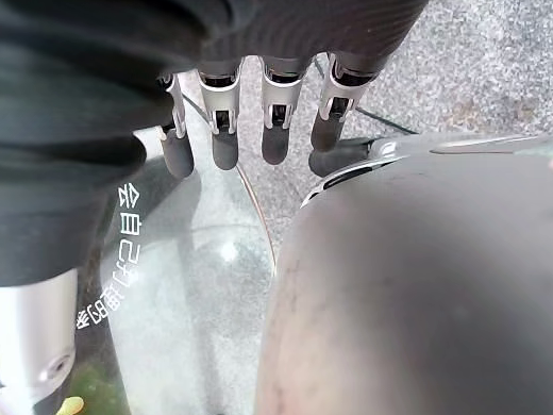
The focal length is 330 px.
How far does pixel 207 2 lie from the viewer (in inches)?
2.04

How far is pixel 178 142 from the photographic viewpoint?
0.400ft

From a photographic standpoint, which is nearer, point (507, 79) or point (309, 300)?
point (309, 300)

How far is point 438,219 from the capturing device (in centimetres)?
12.3

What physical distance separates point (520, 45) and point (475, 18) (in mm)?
84

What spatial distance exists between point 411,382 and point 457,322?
0.021m

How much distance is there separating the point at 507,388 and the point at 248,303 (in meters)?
0.678

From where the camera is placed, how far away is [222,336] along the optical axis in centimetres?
73.6

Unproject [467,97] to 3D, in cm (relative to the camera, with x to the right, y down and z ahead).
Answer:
(32.1, -18.4, 63.7)

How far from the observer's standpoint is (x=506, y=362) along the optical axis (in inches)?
3.02

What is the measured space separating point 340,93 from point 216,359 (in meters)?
0.743

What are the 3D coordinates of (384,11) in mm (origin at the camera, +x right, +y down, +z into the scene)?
(19, -35, 68)

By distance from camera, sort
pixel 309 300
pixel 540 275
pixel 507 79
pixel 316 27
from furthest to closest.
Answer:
pixel 507 79 > pixel 309 300 > pixel 540 275 > pixel 316 27

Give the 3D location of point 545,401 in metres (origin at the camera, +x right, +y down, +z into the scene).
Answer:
(0.053, 0.038, 0.068)

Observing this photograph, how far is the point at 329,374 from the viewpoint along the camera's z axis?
92 mm

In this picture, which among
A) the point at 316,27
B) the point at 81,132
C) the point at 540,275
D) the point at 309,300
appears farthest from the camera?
the point at 309,300

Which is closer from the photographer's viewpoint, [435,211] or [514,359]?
[514,359]

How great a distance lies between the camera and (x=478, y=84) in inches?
24.99

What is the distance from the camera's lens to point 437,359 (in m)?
0.082

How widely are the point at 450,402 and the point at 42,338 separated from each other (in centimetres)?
8.4

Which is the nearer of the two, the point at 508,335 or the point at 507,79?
the point at 508,335

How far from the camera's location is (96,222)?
2.26 inches

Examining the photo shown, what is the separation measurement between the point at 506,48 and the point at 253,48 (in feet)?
2.346
